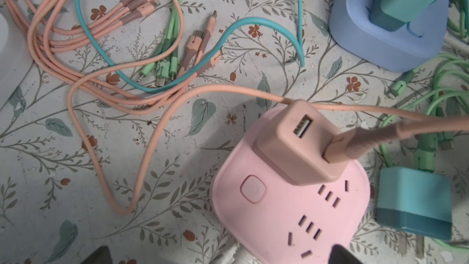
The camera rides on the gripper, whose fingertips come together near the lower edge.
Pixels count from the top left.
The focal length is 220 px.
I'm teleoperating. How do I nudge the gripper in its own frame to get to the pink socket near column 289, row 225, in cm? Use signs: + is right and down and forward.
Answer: [4.8, 3.0, 4.3]
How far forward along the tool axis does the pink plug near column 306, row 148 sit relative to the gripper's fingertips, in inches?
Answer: 1.3
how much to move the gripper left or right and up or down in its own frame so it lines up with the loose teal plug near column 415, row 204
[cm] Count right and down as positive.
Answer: [14.8, 3.1]
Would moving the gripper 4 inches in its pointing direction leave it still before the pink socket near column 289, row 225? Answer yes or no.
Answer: No.
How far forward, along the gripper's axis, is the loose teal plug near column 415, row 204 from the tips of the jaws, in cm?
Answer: 6.2
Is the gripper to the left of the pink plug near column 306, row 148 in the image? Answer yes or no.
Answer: Yes.
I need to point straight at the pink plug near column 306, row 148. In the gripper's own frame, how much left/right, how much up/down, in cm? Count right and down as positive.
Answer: [4.4, -3.2]
